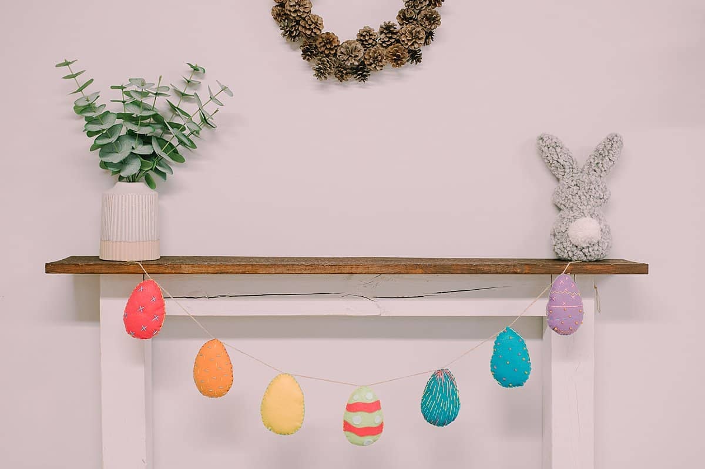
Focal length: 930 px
Q: how long is the gray knitted bunny
(Unit: meters) Digits only.
A: 0.24
Q: how long is the thing, the purple felt egg at (564, 306)
(Unit: meters) Digits only.
A: 0.11
Q: Work out how long the yellow felt egg at (282, 405) is. (Unit: meters) Digits only.
A: 0.11
Q: is the yellow felt egg at (282, 405) thinner than 0.053 metres across
A: no
Q: Taking depth into account, what's the distance between the gray knitted bunny at (581, 198) and the yellow felt egg at (282, 405) in meters? Digits only.
A: 0.71
